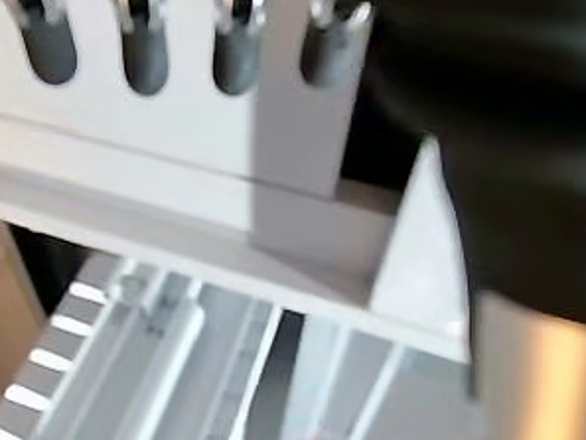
Question: How far into the scene is the surface at (156, 358), counting from the camera?
Answer: It's 40.6 cm away.

Question: What's the z-distance of the surface at (429, 16) from the camera?
Answer: Its depth is about 6.5 cm.

Question: Tell me how far into the scene the surface at (208, 302) sits, measured from the camera.
Answer: Roughly 45.7 cm.

